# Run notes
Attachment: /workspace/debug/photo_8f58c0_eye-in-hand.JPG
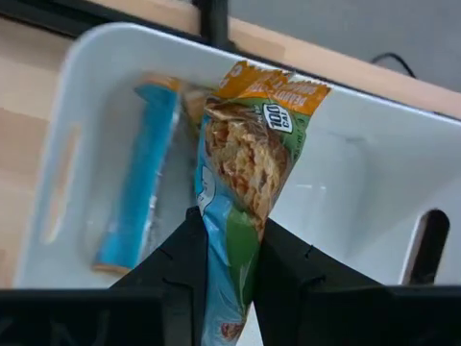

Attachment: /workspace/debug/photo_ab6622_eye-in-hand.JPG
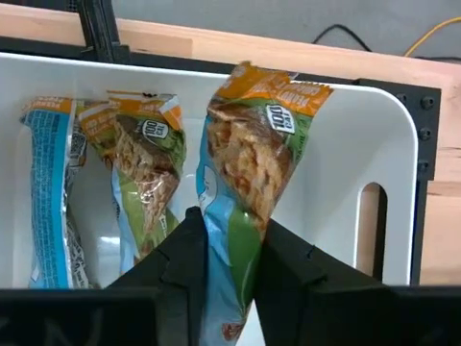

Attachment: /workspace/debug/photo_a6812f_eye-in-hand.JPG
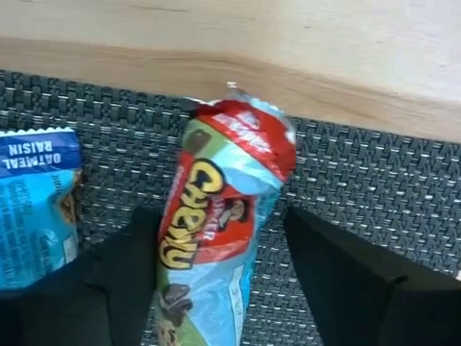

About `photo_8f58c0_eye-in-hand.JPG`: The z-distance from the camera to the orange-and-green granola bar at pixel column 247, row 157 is eight centimetres.
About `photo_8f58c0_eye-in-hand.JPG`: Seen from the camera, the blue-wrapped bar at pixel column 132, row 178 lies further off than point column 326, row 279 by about ten centimetres.
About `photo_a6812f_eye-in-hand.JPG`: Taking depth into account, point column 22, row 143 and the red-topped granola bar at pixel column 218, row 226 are six centimetres apart.
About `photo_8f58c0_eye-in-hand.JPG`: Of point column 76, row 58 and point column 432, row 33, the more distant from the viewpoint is point column 432, row 33.
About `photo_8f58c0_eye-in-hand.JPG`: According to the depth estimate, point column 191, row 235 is eight centimetres from the camera.
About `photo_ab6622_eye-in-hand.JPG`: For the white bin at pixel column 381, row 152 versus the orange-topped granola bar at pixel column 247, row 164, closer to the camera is the orange-topped granola bar.
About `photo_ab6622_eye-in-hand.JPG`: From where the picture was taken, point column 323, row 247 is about nineteen centimetres away.
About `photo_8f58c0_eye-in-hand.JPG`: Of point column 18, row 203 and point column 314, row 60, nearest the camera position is point column 18, row 203.
